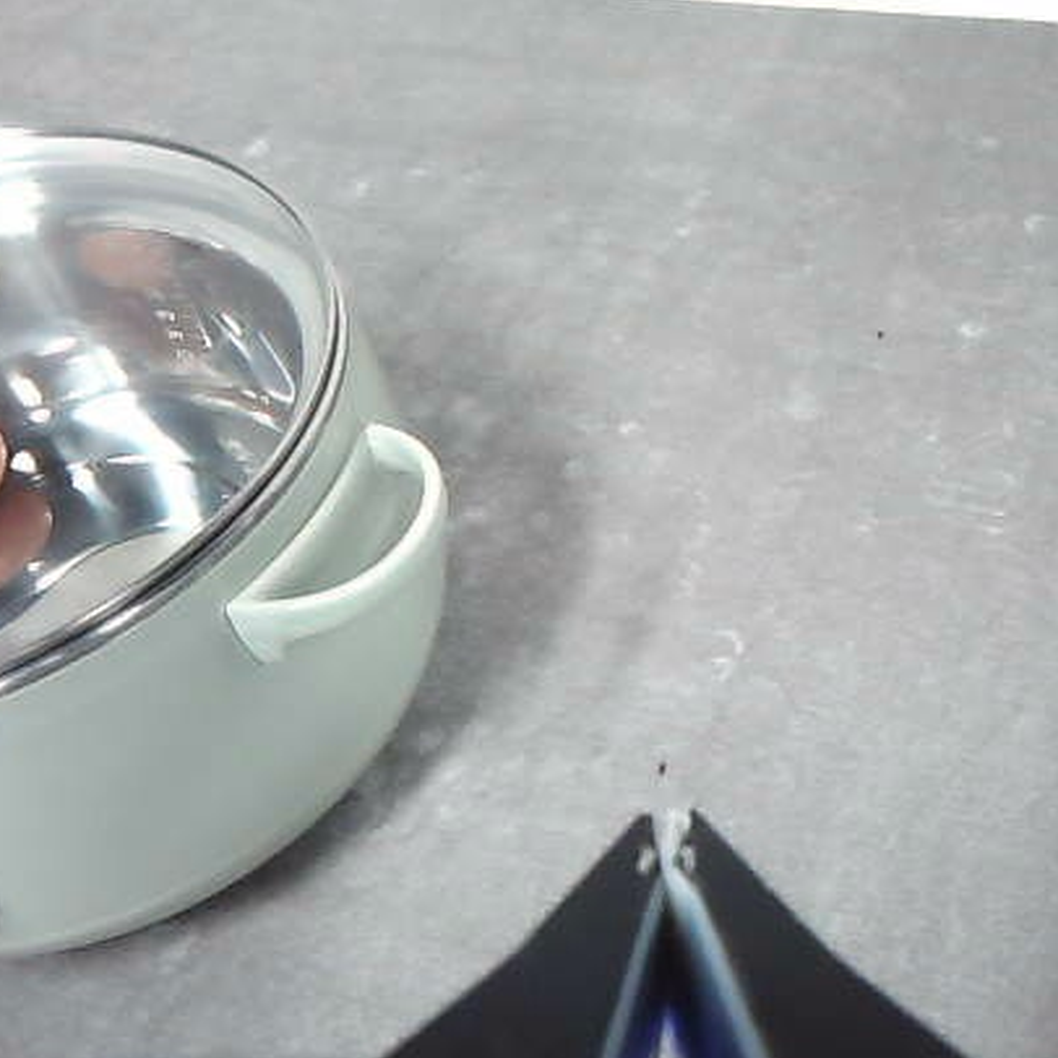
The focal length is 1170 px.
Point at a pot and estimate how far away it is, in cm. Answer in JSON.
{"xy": [102, 691], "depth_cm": 28.5}
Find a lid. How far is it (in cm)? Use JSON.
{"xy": [108, 295], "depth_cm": 41.6}
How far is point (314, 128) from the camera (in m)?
0.663
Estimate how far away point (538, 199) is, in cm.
60.6
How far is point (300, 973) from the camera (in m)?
0.365
